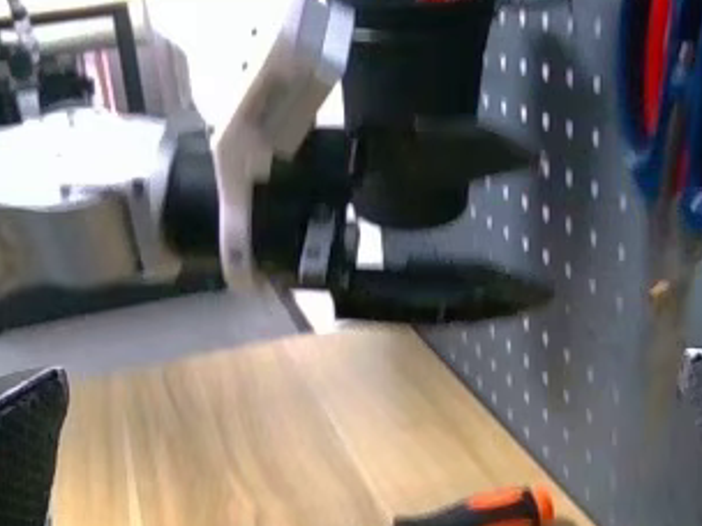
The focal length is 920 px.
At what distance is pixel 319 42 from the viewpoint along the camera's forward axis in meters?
0.303

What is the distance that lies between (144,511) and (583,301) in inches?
11.13

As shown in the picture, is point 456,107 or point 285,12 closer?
point 285,12

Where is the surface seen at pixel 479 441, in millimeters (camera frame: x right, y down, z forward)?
(81, 113, 576)

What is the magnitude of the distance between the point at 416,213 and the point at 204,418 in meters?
0.288

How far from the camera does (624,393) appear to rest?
0.436 meters

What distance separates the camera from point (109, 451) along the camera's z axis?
0.609m

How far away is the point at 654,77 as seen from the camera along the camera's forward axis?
1.031ft

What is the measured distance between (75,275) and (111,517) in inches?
8.98

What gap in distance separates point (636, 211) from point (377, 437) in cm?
26.3

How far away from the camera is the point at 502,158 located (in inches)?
15.73

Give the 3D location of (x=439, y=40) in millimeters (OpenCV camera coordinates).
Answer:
(38, -95, 404)

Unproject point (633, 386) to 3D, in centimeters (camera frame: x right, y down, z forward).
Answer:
(13.0, 5.7, 42.5)

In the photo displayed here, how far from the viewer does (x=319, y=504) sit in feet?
1.724

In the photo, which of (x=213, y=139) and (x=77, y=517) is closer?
(x=213, y=139)

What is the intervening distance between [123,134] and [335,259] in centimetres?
10.1

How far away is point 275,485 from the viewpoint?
1.801ft

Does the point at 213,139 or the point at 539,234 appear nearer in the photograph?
the point at 213,139

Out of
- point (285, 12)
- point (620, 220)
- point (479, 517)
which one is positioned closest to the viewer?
point (285, 12)

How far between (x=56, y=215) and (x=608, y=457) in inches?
11.51

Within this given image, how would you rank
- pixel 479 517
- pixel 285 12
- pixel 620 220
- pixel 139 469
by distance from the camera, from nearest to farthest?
pixel 285 12 → pixel 620 220 → pixel 479 517 → pixel 139 469

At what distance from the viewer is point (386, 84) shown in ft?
1.351

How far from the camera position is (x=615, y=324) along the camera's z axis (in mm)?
432
